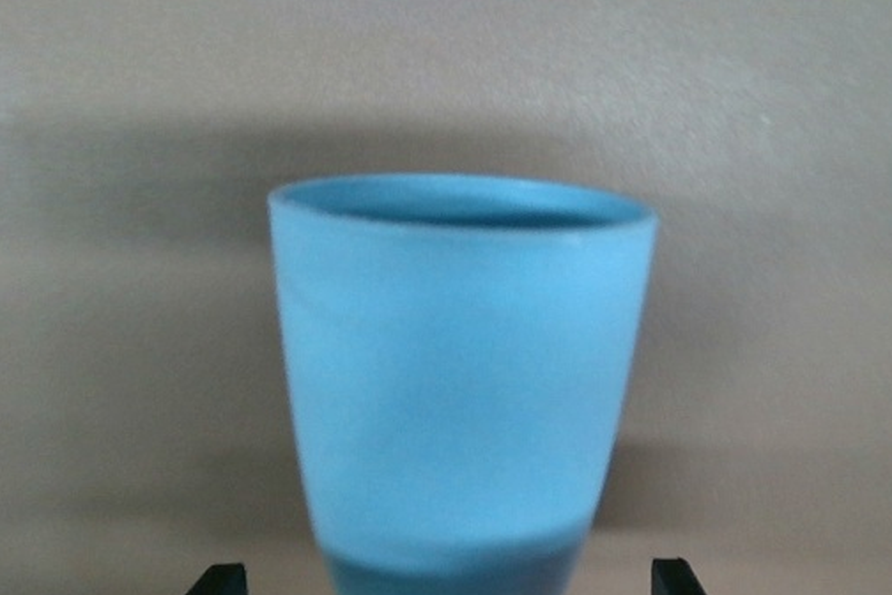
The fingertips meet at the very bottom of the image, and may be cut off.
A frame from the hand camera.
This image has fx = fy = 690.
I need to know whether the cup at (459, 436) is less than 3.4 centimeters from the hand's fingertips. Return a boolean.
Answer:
false
